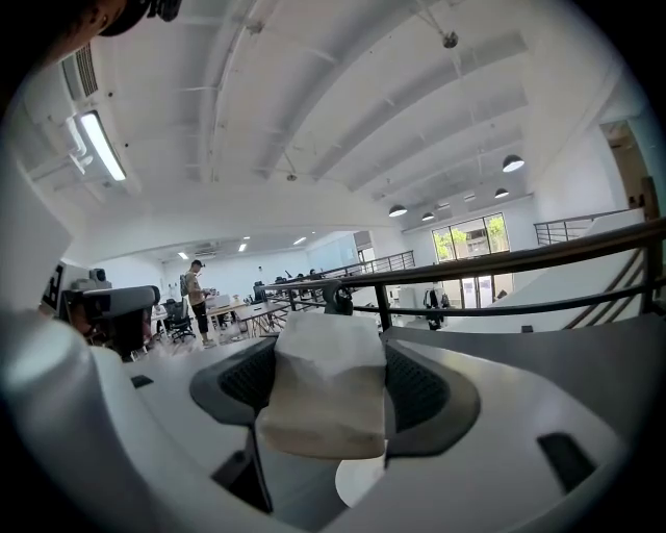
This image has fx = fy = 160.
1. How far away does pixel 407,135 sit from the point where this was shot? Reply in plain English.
309 cm from the camera.
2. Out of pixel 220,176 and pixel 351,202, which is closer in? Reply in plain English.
Pixel 220,176 is nearer.
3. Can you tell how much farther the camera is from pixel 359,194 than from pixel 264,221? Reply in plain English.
Approximately 220 cm.
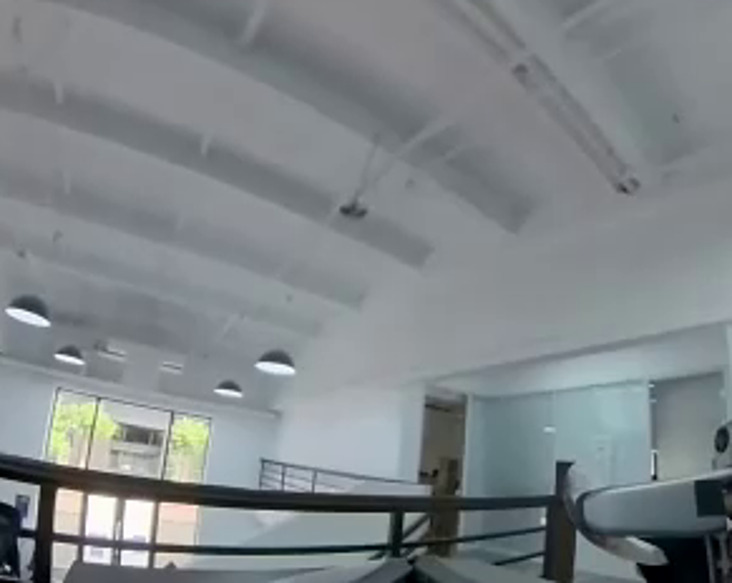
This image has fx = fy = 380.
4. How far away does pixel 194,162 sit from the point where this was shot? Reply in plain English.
392 cm from the camera.
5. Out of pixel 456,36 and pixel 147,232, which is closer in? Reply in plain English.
Pixel 456,36 is nearer.
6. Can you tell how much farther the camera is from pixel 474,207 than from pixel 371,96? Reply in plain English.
Approximately 64 cm.
